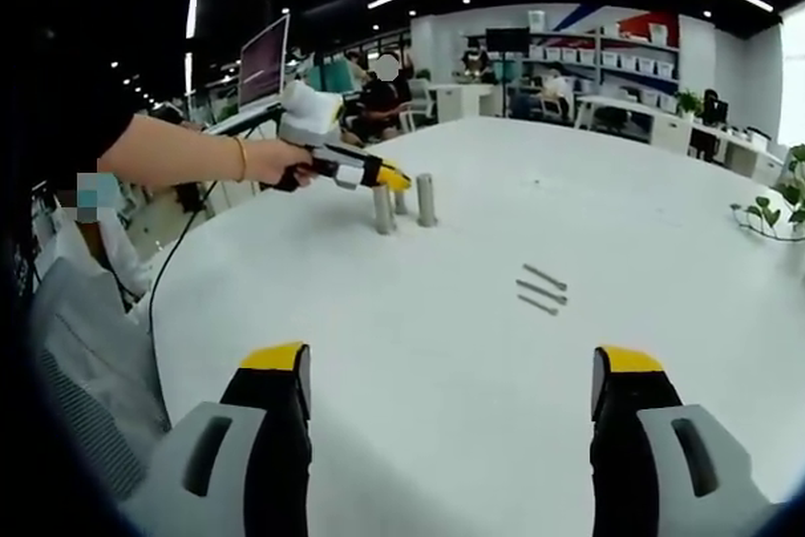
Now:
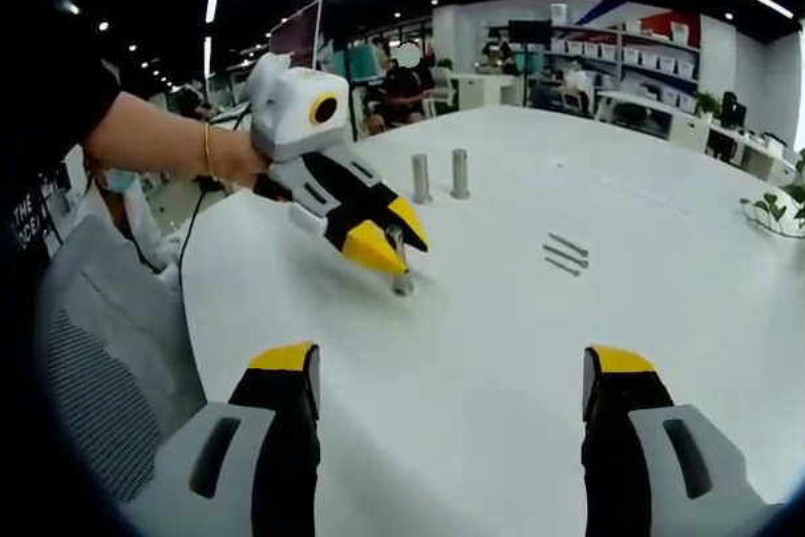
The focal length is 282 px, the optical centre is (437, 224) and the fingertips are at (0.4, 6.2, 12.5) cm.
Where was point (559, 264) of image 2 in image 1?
[534, 302]
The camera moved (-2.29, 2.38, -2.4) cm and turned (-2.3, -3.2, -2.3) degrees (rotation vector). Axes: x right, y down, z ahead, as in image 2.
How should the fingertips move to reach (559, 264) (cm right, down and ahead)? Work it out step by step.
Same point in image 1: (534, 302)
Lens distortion: small
With the camera's turn undone = (534, 302) rotated by (2.3, 3.2, 2.3) degrees = (548, 296)
Shift in y = 296 − 264 = 32 px
Pixels from centre = 296 − 224 = 72 px
Depth = (focal length × move down − pixels from centre × move ahead) ÷ shift = (282 × 2.38 − 72 × (-2.4)) ÷ 32 = (671.16 − (-172.8)) ÷ 32 = 843.96 ÷ 32 = 26.4 cm
Right of the camera ≈ 12.3 cm
Down from the camera ≈ 4.0 cm
Offset = (right, down, depth) − fingertips = (12.3, 4.0, 26.4) − (0.4, 6.2, 12.5) = (11.9, -2.2, 13.9) cm
Would the fingertips close on that exact spot? no
